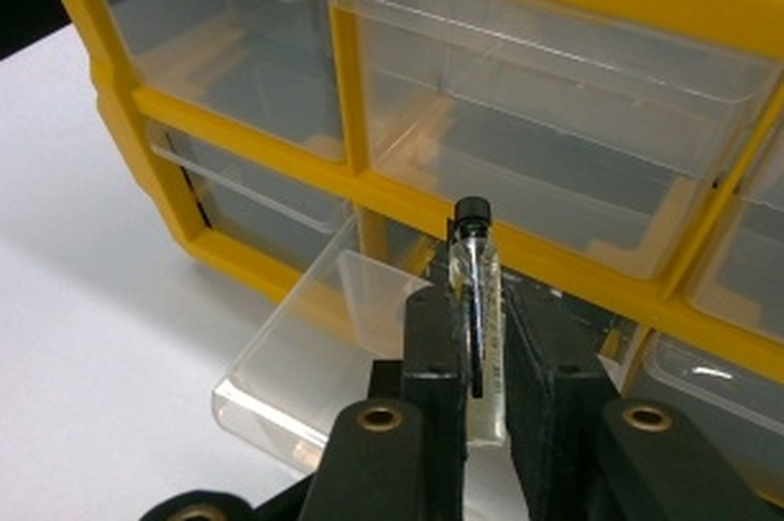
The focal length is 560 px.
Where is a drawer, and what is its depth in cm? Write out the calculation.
Pixel: (557, 111)
Opposite edges: (363, 79), (719, 172)
Span in pixels = sqrt((719 - 363)**2 + (172 - 79)**2) = 368 px
Physical span ~ 11.1 cm
Depth = focal length * physical span / span in pixels = 560 * 11.1 / 368 = 16.9 cm
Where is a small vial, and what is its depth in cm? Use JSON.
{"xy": [473, 254], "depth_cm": 9.6}
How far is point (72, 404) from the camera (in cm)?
28.6
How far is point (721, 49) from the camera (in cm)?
11.9
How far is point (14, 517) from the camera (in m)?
0.25
